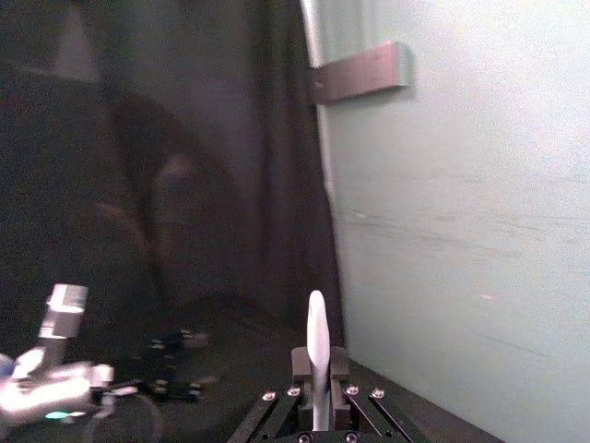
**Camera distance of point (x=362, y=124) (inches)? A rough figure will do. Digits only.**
35

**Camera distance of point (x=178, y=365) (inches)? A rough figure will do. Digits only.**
27

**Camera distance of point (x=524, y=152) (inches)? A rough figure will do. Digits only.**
25

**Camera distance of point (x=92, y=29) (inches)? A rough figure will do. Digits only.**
29

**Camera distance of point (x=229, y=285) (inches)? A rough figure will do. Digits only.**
40

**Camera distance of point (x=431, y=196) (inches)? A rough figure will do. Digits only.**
31

